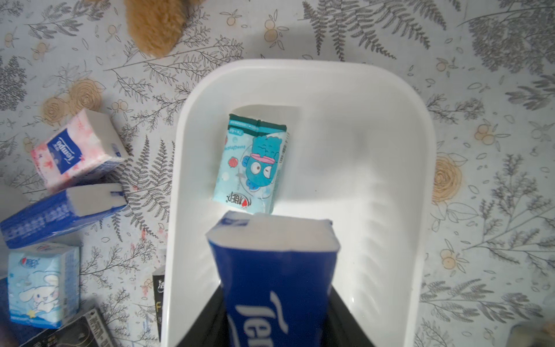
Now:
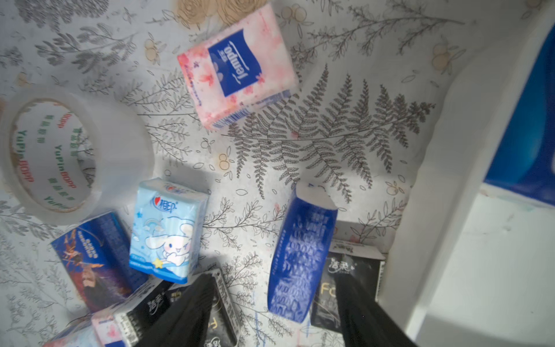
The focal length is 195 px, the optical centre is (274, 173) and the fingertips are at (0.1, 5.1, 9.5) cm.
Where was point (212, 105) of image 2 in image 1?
[54, 182]
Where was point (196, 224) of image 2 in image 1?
[64, 274]
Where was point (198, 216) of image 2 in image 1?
[65, 266]
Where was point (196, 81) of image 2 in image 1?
[42, 167]
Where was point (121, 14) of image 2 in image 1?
[5, 123]
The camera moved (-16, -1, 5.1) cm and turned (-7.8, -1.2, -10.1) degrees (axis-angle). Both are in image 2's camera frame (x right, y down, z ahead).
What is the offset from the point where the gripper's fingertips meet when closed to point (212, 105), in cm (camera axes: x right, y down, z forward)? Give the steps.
Same point in image 1: (54, 182)
Lens distortion: small
With the camera's turn undone = (54, 182) rotated by (7.8, 1.2, 10.1) degrees = (64, 117)
Parallax in x = 64 - 212 = -148 px
Pixels from centre = 64 - 274 = -210 px
Depth = (focal length * move right - pixels from centre * move ahead) / parallax = (195 * (-16) - (-210) * 5.1) / (-148) = (-3120 - (-1071)) / (-148) = -2049 / (-148) = 13.8 cm
Right of the camera: about -4.5 cm
Down from the camera: about -4.5 cm
From the fingertips = (right, down, depth) - fingertips = (-4.5, -4.5, 13.8) - (0.1, 5.1, 9.5) = (-4.6, -9.6, 4.3) cm
Would the fingertips close on that exact spot? no
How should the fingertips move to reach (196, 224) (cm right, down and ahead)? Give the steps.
Same point in image 1: (64, 274)
Lens distortion: small
With the camera's turn undone = (64, 274) rotated by (7.8, 1.2, 10.1) degrees = (71, 206)
Parallax in x = 71 - 196 = -125 px
Pixels from centre = 71 - 274 = -203 px
Depth = (focal length * move right - pixels from centre * move ahead) / parallax = (195 * (-16) - (-203) * 5.1) / (-125) = (-3120 - (-1035.3)) / (-125) = -2084.7 / (-125) = 16.7 cm
Right of the camera: about -6.7 cm
Down from the camera: about 4.1 cm
From the fingertips = (right, down, depth) - fingertips = (-6.7, 4.1, 16.7) - (0.1, 5.1, 9.5) = (-6.8, -1.0, 7.2) cm
Would the fingertips close on that exact spot? no
